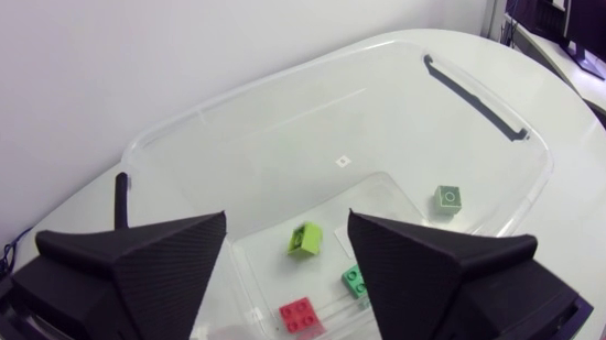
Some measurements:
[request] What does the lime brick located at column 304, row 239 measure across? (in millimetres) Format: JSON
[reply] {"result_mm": 35}
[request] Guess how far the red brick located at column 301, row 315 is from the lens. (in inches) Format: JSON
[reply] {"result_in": 8}
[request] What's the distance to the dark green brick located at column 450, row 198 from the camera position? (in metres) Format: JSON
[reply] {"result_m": 0.26}
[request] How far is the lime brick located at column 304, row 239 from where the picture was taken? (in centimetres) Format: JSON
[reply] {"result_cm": 25}
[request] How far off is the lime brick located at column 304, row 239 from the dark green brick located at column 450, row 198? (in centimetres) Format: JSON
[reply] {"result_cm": 19}
